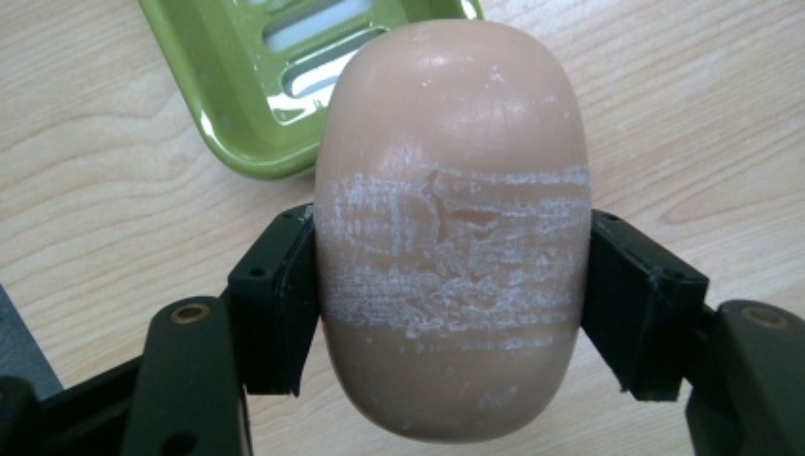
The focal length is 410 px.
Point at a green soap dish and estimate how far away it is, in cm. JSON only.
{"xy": [259, 52], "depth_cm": 15.0}
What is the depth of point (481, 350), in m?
0.070
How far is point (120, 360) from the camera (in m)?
0.179
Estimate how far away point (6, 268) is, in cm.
17.2
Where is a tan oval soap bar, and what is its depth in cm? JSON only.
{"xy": [454, 187], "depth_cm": 6.2}
